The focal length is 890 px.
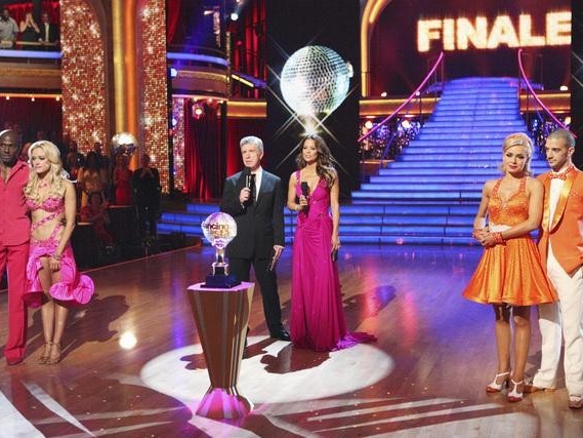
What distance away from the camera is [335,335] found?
599cm

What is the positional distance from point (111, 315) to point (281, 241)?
223 cm

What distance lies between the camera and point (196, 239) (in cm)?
1325

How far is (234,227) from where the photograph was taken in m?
4.37

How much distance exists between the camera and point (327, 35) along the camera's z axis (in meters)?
14.3

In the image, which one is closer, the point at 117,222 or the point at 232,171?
the point at 117,222

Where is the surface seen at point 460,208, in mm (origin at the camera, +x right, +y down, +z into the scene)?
(2556, -155, 13445)

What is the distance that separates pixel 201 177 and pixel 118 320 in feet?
43.9

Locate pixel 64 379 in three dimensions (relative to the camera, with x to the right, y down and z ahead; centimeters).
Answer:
(-135, 95, 527)

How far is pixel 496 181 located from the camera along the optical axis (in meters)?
4.71

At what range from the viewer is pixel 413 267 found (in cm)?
1033

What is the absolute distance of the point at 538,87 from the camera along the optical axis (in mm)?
24254

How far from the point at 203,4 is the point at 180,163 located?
3.64 m

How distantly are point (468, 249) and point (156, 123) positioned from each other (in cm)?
752

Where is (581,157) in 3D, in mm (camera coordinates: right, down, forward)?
(4614, -978, 14154)

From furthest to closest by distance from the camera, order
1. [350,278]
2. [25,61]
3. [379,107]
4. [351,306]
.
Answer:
[379,107]
[25,61]
[350,278]
[351,306]

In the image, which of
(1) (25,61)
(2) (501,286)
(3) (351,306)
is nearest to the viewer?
(2) (501,286)

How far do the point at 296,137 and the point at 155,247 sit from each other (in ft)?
11.1

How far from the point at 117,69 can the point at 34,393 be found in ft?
40.7

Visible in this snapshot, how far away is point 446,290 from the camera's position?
338 inches

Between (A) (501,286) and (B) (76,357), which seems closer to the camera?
(A) (501,286)

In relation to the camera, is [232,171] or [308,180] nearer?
[308,180]

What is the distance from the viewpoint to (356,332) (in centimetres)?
642
